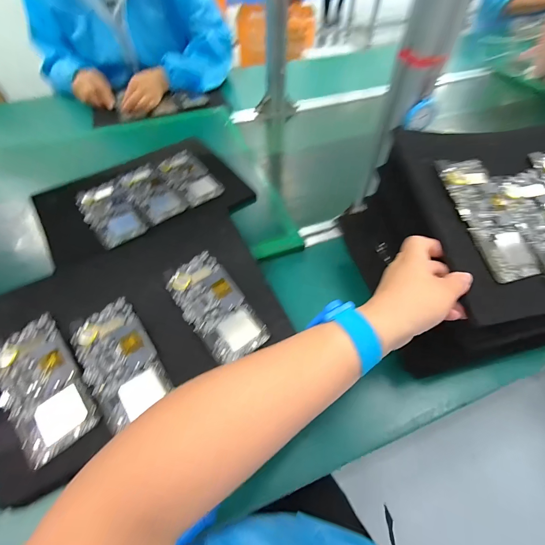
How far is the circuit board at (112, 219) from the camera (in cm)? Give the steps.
Edge pixels: (91, 189), (129, 241)
Real size: about 11.2 cm
Size in pixels = sqrt((129 - 91)^2 + (241 - 189)^2) = 64 px
Focal length: about 290 px
Distance from the camera = focal length * real size / size in pixels = 290 * 11.2 / 64 = 50.8 cm
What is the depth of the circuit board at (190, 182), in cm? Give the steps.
Edge pixels: (170, 157), (209, 200)
Real size: about 11.3 cm
Size in pixels = sqrt((209 - 170)^2 + (200 - 157)^2) = 58 px
Distance from the camera = focal length * real size / size in pixels = 290 * 11.3 / 58 = 56.5 cm
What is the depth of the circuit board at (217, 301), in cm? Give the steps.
Edge pixels: (183, 264), (248, 354)
Real size: about 14.6 cm
Size in pixels = sqrt((248 - 183)^2 + (354 - 264)^2) = 111 px
Distance from the camera = focal length * real size / size in pixels = 290 * 14.6 / 111 = 38.1 cm
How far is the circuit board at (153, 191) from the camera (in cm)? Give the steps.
Edge pixels: (131, 171), (171, 218)
Real size: about 11.3 cm
Size in pixels = sqrt((171 - 131)^2 + (218 - 171)^2) = 62 px
Distance from the camera = focal length * real size / size in pixels = 290 * 11.3 / 62 = 52.9 cm
